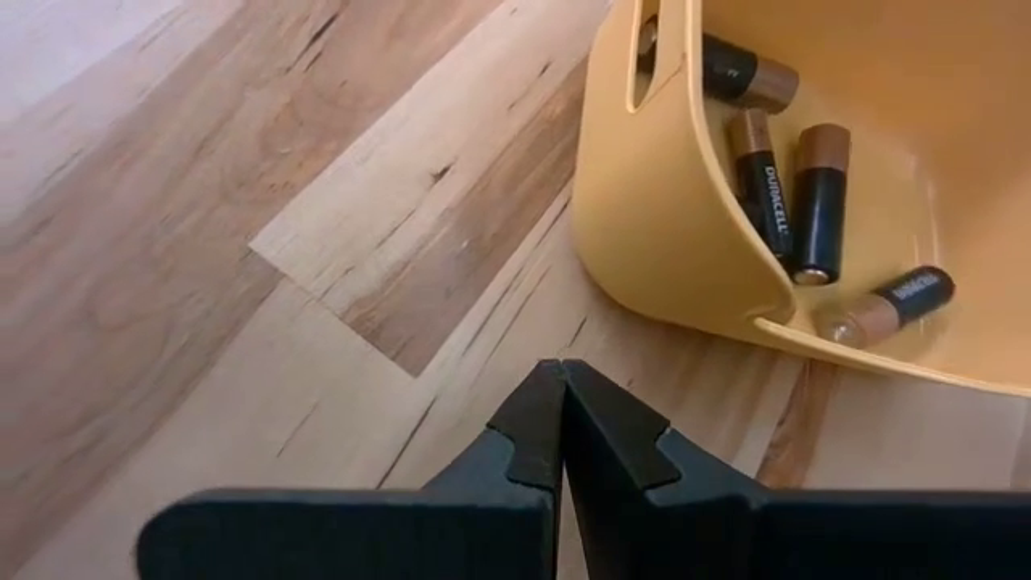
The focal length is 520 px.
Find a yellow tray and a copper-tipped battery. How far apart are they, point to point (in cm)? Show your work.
Yellow tray: pixel (914, 65), depth ≈ 15.0 cm
Copper-tipped battery: pixel (825, 142), depth ≈ 15.2 cm
Offset in the image plane ≈ 3.3 cm
Depth offset = 15.2 − 15.0 = 0.2 cm
Total distance = √(offset in the image plane² + depth offset²) = √(3.3² + 0.2²) = 3.3 cm
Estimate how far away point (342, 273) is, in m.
0.111
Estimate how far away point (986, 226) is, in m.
0.163
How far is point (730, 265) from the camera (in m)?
0.082
